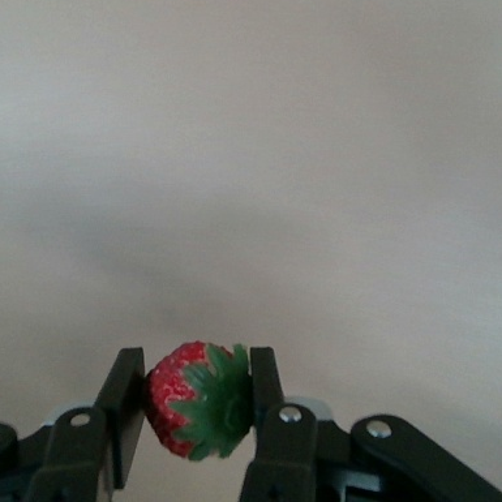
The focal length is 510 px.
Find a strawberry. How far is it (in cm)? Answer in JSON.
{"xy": [198, 390], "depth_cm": 13.8}
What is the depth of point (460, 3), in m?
0.27
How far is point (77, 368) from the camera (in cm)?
27.9
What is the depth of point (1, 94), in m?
0.31
